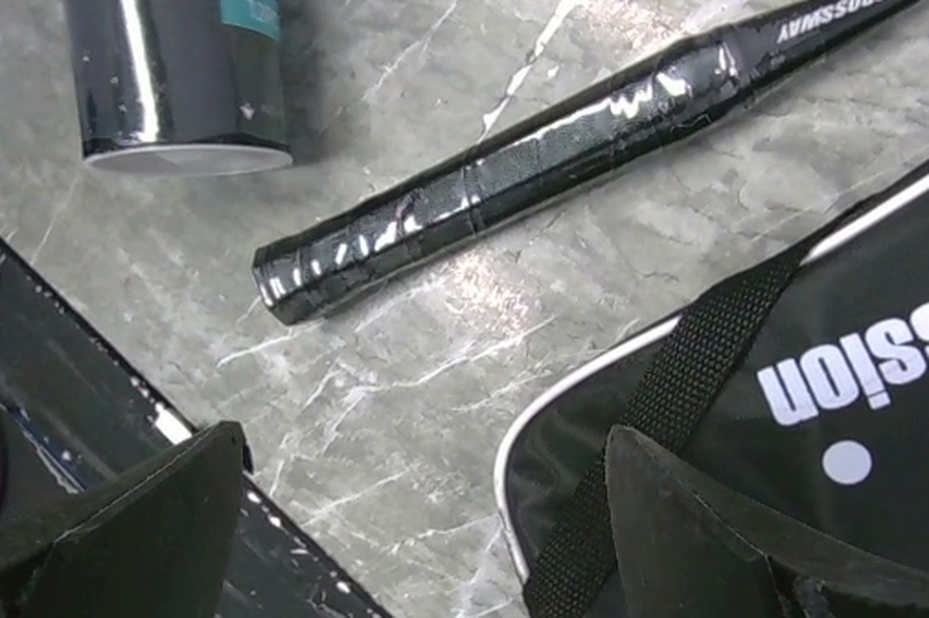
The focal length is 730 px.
Suppose the gripper slides to the right. Is it moving away from the black racket handle at x=661, y=100?
Options: No | Yes
No
Image-frame direction for moving the dark tube at x=170, y=6 into line with the gripper: left or right?
Options: right | left
right
In this photo, which way must the black racket handle at x=661, y=100 travel vertically to reach the dark tube at x=170, y=6: up or down?
Options: up | down
up
